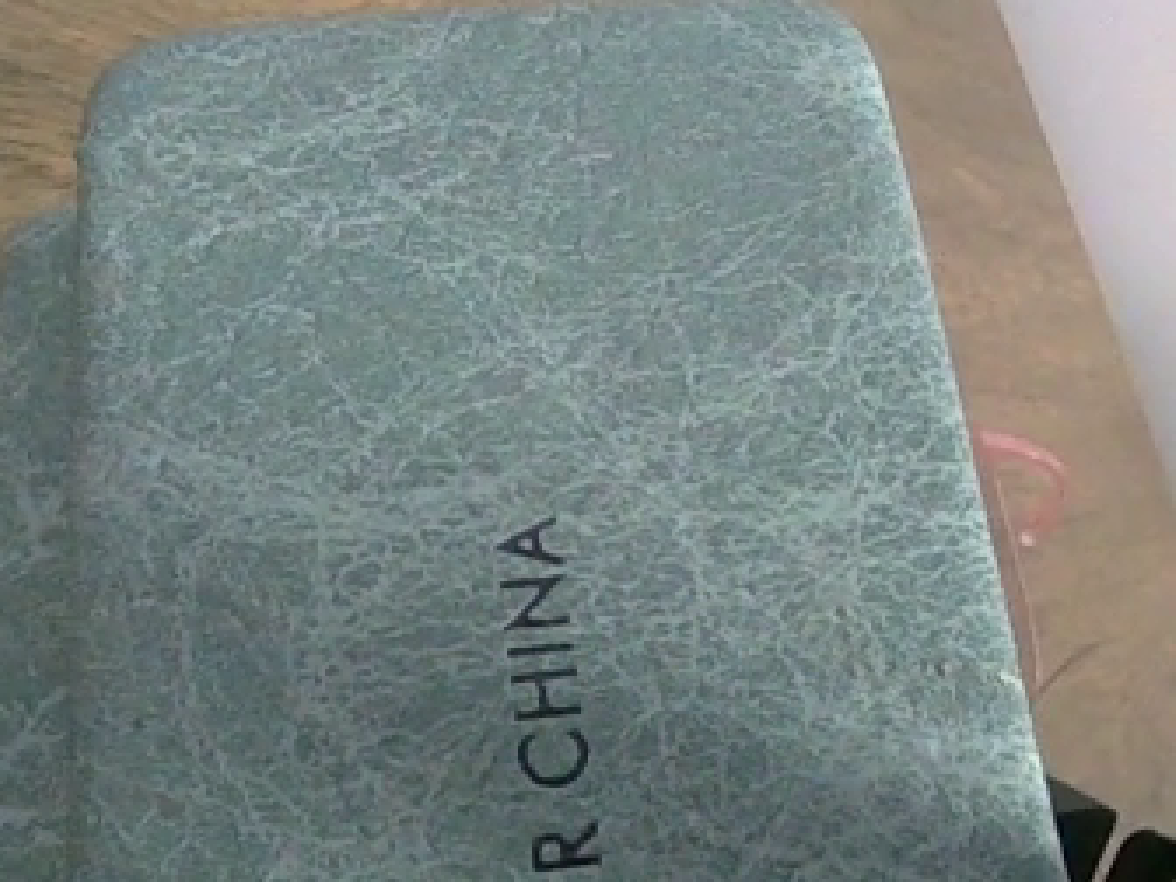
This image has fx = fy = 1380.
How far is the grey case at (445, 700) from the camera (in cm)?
9.1
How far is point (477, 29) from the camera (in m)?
0.106
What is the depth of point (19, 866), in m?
0.101
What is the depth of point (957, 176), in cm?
48.7
